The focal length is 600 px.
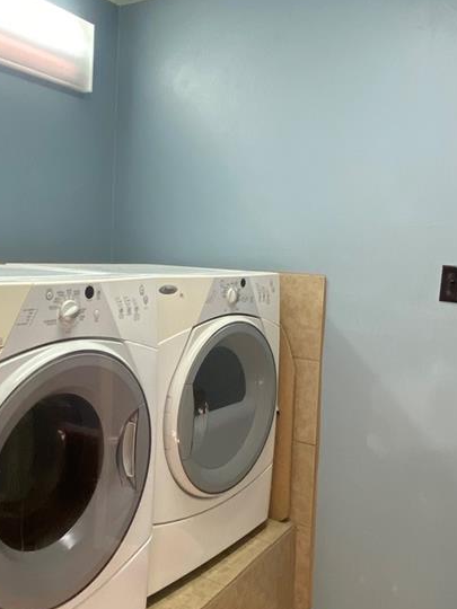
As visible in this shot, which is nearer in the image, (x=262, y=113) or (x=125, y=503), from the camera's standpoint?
(x=125, y=503)

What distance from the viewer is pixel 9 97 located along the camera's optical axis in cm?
192

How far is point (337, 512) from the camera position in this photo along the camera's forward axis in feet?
6.38

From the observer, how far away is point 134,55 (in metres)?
2.33

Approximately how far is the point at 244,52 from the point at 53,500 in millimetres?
1598

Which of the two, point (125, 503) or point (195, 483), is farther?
point (195, 483)

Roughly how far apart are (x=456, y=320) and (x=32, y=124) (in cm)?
151

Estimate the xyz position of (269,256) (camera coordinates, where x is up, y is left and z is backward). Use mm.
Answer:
(165, -138, -2057)

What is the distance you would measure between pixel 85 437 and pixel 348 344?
0.97 m

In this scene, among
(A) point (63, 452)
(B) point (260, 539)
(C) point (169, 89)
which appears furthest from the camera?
(C) point (169, 89)

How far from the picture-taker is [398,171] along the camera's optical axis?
1.81 metres

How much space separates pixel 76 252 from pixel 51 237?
5.5 inches

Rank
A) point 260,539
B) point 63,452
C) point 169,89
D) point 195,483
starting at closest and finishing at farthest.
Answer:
point 63,452, point 195,483, point 260,539, point 169,89

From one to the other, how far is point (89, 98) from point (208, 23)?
0.52 m

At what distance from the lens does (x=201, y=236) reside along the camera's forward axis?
7.23ft

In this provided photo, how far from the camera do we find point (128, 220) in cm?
238

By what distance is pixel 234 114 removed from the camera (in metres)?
2.11

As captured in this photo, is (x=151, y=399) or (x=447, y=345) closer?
(x=151, y=399)

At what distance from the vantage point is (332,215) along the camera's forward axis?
1.93 metres

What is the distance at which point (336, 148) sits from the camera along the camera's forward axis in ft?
6.29

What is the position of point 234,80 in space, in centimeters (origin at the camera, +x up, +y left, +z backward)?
(79, -2, -211)

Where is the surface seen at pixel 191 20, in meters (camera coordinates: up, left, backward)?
(1.05, 0.14, -2.19)

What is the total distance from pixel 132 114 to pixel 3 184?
653 mm
